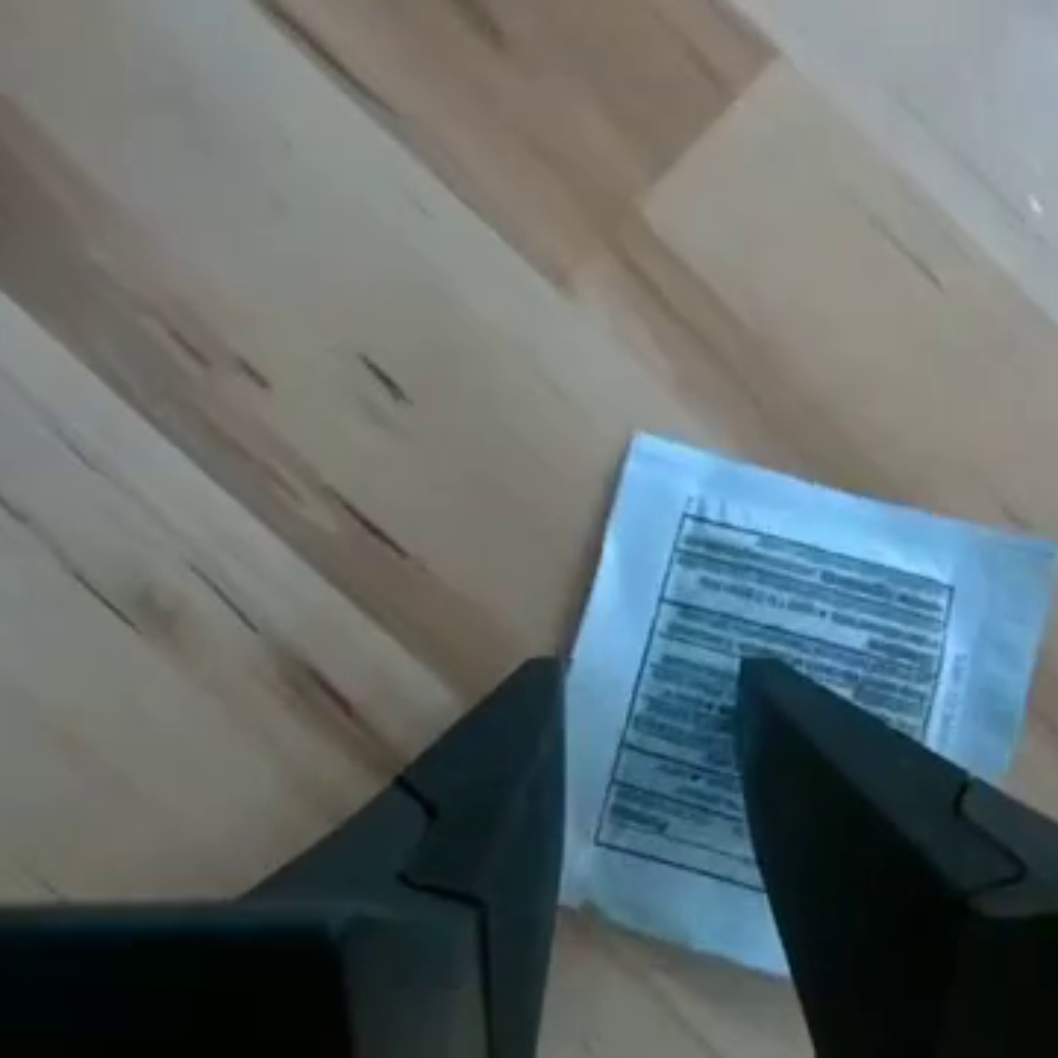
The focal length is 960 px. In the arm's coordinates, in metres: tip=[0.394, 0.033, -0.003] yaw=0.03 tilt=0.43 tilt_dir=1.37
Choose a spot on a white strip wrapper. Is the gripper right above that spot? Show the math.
White strip wrapper: at (762, 562)
Spot straight below the gripper: (656, 684)
Error right in the picture ≈ 0.013 m
Error up in the picture ≈ 0.015 m
Picture right, in the arm's axes = (cos(yaw), sin(yaw)) = (cos(0.03), sin(0.03)) = (1.000, 0.030)
Picture up, in the arm's axes = (-sin(yaw), cos(yaw)) = (-0.030, 1.000)
Move = error right · picture right + error up · picture up = 0.013 · (1.000, 0.030) + 0.015 · (-0.030, 1.000) = (0.013, 0.015) m
New position = tip + move = (0.394, 0.033) + (0.013, 0.015) = (0.407, 0.048) m
Length of the move = √(0.013² + 0.015²) = 0.01985 m
Lined up (within 0.02 m)? 0.01985 < 0.02, so yes
